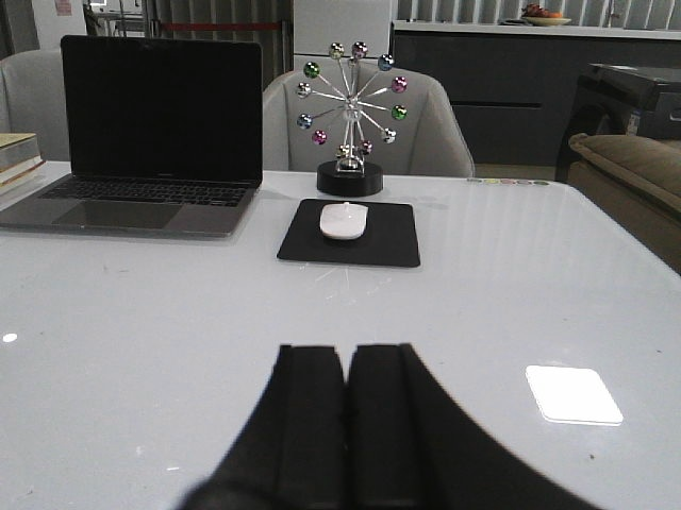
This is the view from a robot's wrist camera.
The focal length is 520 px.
lens-to-point at (311,101) distance = 1007mm.
lens-to-point at (532,361) distance = 430mm.
lens-to-point at (178,369) distance = 411mm.
lens-to-point at (564,475) distance = 327mm.
lens-to-point at (45,324) distance = 462mm.
lens-to-point at (678,329) distance = 479mm.
viewer distance to the point at (384,352) = 112mm.
